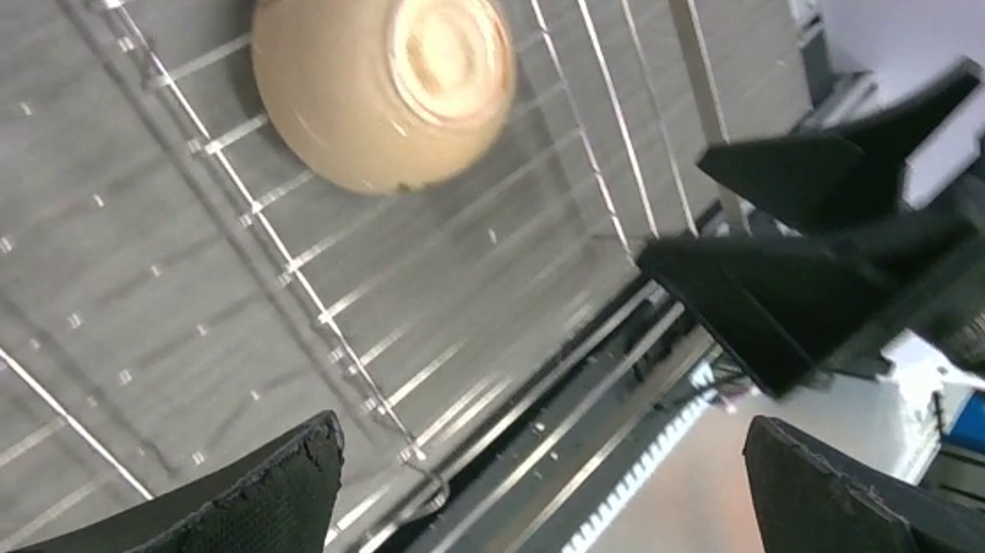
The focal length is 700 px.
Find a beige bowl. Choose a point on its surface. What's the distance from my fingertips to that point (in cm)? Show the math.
Where the fingertips would meet: pixel (550, 426), depth ≈ 14.9 cm
Beige bowl: pixel (382, 46), depth ≈ 26.3 cm
Forward = object depth − fingertip depth = 26.3 − 14.9 = 11.4 cm
Right of the fingertips ≈ -6.7 cm
Down from the fingertips ≈ -13.0 cm
Distance = √(forward² + right² + down²) = √(11.4² + (-6.7)² + (-13.0)²) = 18.5 cm
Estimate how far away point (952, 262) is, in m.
0.21
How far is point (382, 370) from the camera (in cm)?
39.1
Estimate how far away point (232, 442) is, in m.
0.34
